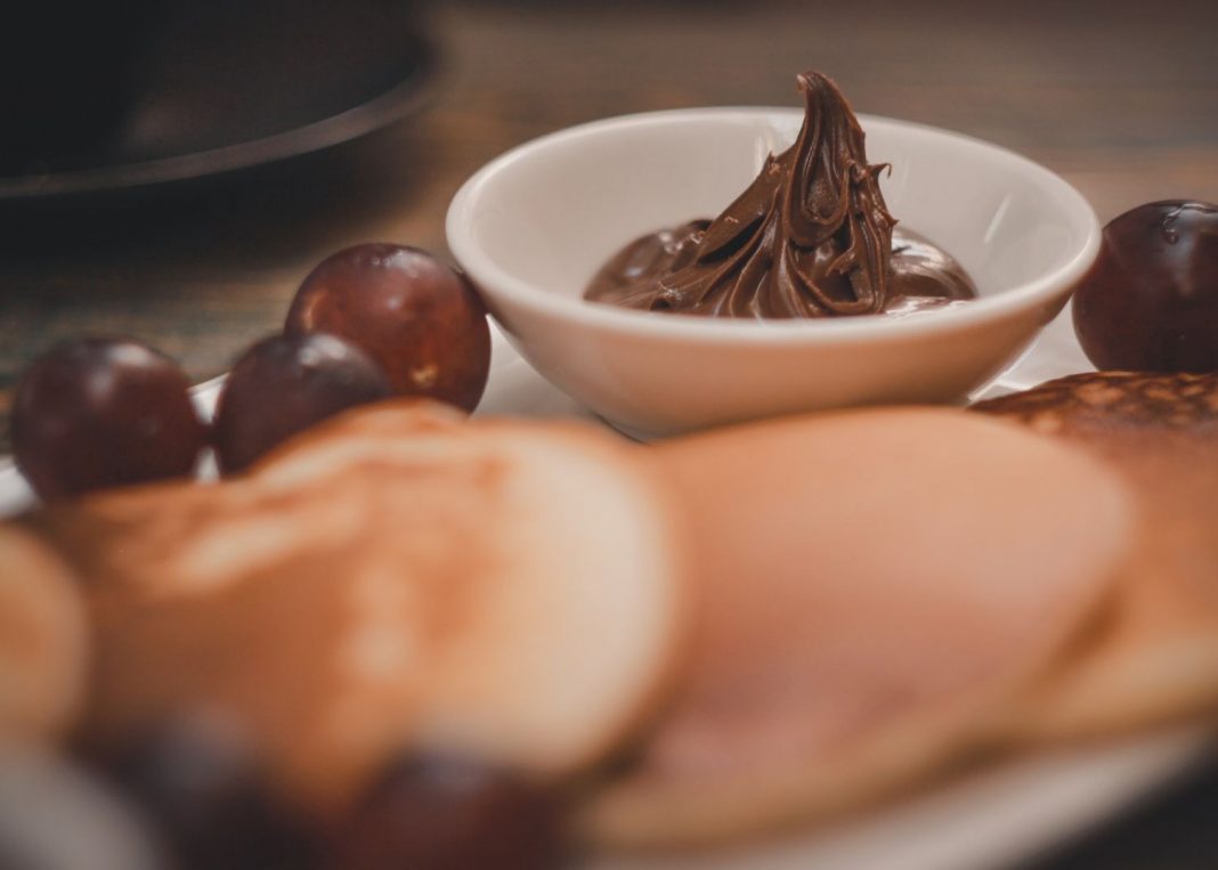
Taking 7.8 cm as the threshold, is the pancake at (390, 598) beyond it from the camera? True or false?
True
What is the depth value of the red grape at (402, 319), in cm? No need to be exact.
23 cm
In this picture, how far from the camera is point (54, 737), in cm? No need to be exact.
16 cm
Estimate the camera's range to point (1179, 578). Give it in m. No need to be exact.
0.18 m
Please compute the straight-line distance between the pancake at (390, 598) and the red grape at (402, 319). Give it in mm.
67 mm
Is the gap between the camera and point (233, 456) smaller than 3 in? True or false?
False
